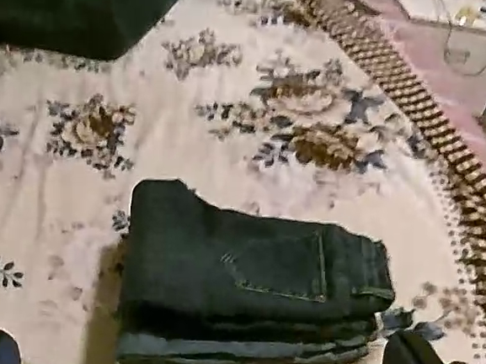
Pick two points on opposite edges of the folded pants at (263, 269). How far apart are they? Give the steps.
Real span ≈ 31.7 cm
Endpoints: (126, 253), (391, 285)
Span in pixels = sqrt((391 - 126)^2 + (285 - 253)^2) = 267 px
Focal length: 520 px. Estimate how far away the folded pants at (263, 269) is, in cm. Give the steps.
Distance from the camera = focal length * real span / span in pixels = 520 * 31.7 / 267 = 61.7 cm
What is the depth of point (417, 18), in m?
1.561
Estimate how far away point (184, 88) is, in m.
1.103
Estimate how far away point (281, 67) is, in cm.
119.0
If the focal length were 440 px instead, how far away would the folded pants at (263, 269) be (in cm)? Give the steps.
Distance from the camera = focal length * real span / span in pixels = 440 * 31.7 / 267 = 52.2 cm
